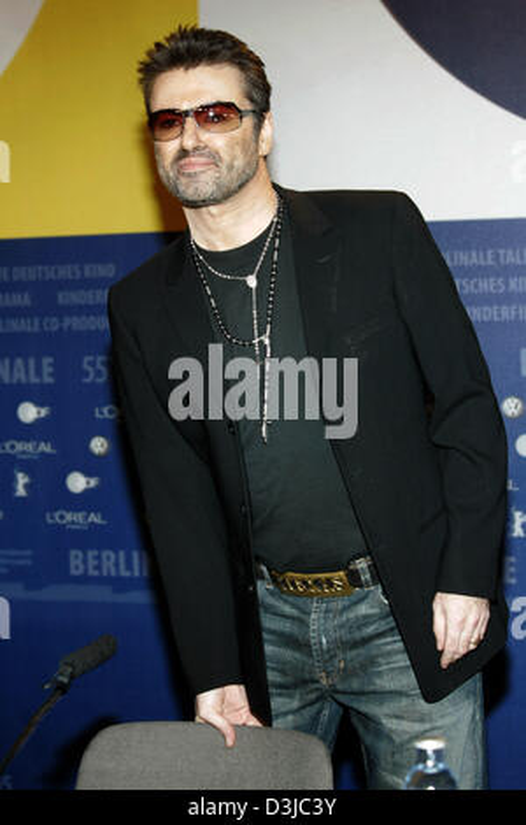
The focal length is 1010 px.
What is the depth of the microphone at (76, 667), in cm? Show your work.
Opposite edges: (45, 688), (115, 638)
True span across the line of sight ≈ 13.7 cm
Span in pixels = √((115 - 45)² + (688 - 638)²) = 86 px
Distance = focal length · true span / span in pixels = 1010 · 13.7 / 86 = 160.9 cm
